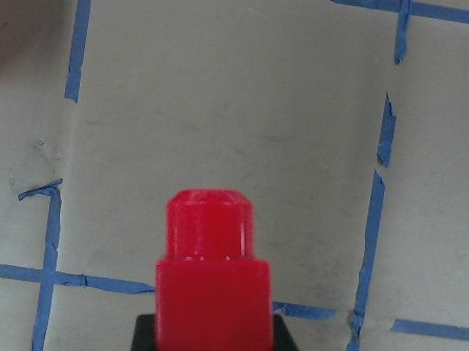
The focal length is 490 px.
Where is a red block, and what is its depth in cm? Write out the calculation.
Position in the image: (214, 333)
Opposite edges: (156, 298), (270, 298)
Apparent size = 270 − 156 = 114 px
True size ≈ 3.2 cm
Distance = focal length × true size / apparent size = 490 × 3.2 / 114 = 13.8 cm
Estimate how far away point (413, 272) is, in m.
0.371
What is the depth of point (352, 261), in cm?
37.1
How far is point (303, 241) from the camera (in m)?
0.369
